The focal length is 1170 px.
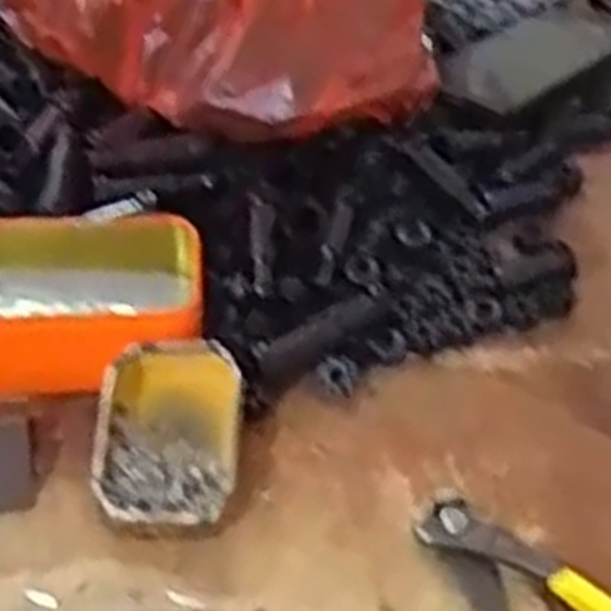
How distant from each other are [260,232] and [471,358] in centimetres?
12.5

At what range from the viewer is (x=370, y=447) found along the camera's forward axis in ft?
1.823

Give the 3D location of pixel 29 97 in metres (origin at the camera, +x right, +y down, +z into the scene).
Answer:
(-0.161, -0.121, 0.670)

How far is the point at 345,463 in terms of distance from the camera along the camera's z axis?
549 mm

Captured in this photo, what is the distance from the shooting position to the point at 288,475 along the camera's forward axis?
1.785 ft

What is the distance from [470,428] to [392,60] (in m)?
0.225

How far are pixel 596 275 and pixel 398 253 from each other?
0.361 feet

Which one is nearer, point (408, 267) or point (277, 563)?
point (277, 563)

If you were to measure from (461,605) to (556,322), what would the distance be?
0.572ft

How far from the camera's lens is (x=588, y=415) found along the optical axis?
572 millimetres

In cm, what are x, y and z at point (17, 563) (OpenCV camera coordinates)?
(-12.1, 10.7, 51.0)

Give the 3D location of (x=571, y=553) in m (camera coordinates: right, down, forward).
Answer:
(0.112, 0.103, 0.519)

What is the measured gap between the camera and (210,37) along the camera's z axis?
623 millimetres

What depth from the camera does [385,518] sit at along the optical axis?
53.0 centimetres

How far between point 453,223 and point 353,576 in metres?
0.218

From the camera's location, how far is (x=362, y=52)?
26.07 inches

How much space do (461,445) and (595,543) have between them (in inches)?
2.85

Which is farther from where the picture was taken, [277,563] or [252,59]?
[252,59]

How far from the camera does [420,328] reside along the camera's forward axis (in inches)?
23.69

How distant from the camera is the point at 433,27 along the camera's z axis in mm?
760
